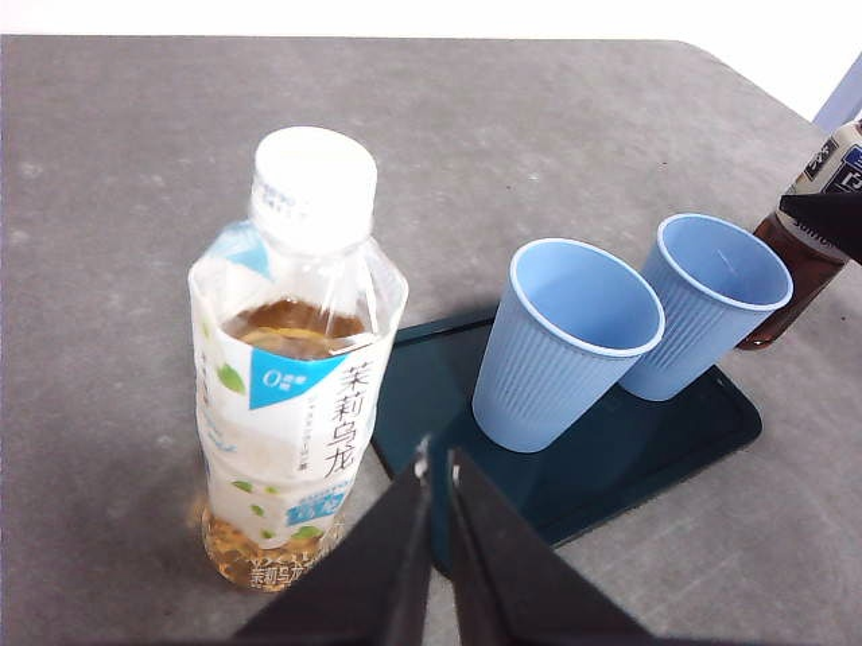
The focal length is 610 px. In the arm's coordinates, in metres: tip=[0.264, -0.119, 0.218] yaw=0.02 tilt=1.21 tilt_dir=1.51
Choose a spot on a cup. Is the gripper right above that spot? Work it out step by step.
Cup: at (579, 315)
Spot straight below the gripper: below the picture
Error right in the picture: about 0.105 m
Error up in the picture: about 0.200 m
Picture right, in the arm's axes = (cos(yaw), sin(yaw)) = (cos(0.02), sin(0.02)) = (1.000, 0.020)
Picture up, in the arm's axes = (-sin(yaw), cos(yaw)) = (-0.020, 1.000)
Move = error right * picture right + error up * picture up = 0.105 * (1.000, 0.020) + 0.200 * (-0.020, 1.000) = (0.101, 0.202) m
Target = tip + move = (0.264, -0.119) + (0.101, 0.202) = (0.365, 0.083) m
Distance to move = sqrt(0.101^2 + 0.202^2) = 0.226 m
Lined up (within 0.02 m)? 0.226 >= 0.02, so no
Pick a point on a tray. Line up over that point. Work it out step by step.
Tray: at (633, 447)
Spot straight below the gripper: below the picture
Error right in the picture: about 0.163 m
Error up in the picture: about 0.170 m
Picture right, in the arm's axes = (cos(yaw), sin(yaw)) = (cos(0.02), sin(0.02)) = (1.000, 0.020)
Picture up, in the arm's axes = (-sin(yaw), cos(yaw)) = (-0.020, 1.000)
Move = error right * picture right + error up * picture up = 0.163 * (1.000, 0.020) + 0.170 * (-0.020, 1.000) = (0.160, 0.173) m
Target = tip + move = (0.264, -0.119) + (0.160, 0.173) = (0.424, 0.054) m
Distance to move = sqrt(0.160^2 + 0.173^2) = 0.236 m
Already lined up (within 0.02 m)? 0.236 >= 0.02, so no
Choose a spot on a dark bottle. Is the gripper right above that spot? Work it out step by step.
Dark bottle: at (812, 259)
Spot straight below the gripper: below the picture
Error right in the picture: about 0.266 m
Error up in the picture: about 0.260 m
Picture right, in the arm's axes = (cos(yaw), sin(yaw)) = (cos(0.02), sin(0.02)) = (1.000, 0.020)
Picture up, in the arm's axes = (-sin(yaw), cos(yaw)) = (-0.020, 1.000)
Move = error right * picture right + error up * picture up = 0.266 * (1.000, 0.020) + 0.260 * (-0.020, 1.000) = (0.261, 0.265) m
Target = tip + move = (0.264, -0.119) + (0.261, 0.265) = (0.525, 0.146) m
Distance to move = sqrt(0.261^2 + 0.265^2) = 0.372 m
Lined up (within 0.02 m)? 0.372 >= 0.02, so no
